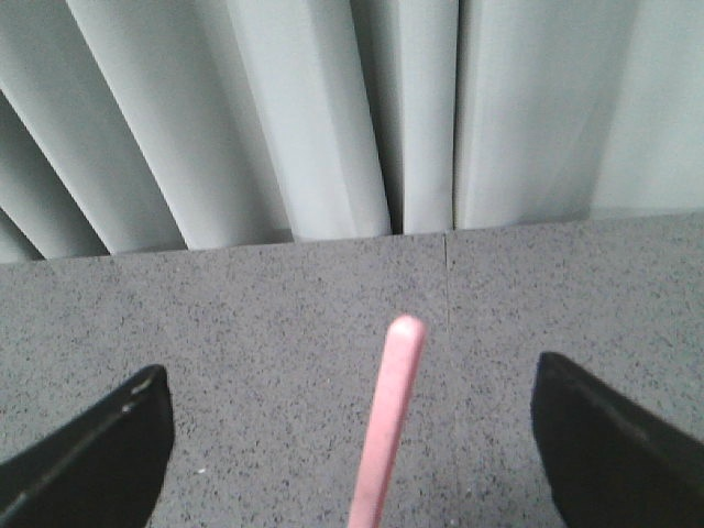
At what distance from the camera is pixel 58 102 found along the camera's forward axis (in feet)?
1.36

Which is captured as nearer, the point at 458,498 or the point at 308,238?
the point at 458,498

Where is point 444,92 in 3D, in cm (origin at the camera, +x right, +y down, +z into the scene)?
(6.5, -10.6, 36.6)

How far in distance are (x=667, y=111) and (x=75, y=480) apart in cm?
43.8

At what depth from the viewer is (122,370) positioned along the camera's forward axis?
0.40 m

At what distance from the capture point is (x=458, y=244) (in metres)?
0.43

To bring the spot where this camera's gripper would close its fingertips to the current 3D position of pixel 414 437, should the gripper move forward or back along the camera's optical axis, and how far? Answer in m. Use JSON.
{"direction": "forward", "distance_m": 0.207}

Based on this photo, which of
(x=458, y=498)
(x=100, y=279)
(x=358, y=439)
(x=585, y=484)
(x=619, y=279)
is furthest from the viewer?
(x=100, y=279)

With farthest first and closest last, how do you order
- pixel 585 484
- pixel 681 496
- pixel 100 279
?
pixel 100 279 > pixel 585 484 > pixel 681 496

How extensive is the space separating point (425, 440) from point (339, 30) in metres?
0.26

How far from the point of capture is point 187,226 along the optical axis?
47.2 cm

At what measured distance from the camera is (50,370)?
0.41m

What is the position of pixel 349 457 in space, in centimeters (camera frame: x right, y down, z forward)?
(0.0, 12.1, 32.1)

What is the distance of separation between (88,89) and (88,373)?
8.47 inches

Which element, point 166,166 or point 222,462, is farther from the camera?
point 166,166

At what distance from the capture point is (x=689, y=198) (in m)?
0.43

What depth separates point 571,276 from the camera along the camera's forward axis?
388 mm

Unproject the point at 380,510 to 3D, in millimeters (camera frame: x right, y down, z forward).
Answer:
(8, 63, 133)

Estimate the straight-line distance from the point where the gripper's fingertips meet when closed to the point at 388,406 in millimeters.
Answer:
7

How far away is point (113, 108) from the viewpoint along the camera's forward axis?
435mm

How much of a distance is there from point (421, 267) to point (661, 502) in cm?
35.1

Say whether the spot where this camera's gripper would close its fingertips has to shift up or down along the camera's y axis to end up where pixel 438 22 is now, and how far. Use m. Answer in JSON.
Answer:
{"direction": "up", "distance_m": 0.170}

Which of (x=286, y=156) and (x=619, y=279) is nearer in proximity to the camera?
(x=619, y=279)

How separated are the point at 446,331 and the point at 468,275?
2.14 inches

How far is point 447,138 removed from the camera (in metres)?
0.39

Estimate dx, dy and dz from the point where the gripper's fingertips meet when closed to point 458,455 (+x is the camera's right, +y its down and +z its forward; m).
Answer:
(0.060, 0.085, 0.195)

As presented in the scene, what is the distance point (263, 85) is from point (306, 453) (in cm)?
25.0
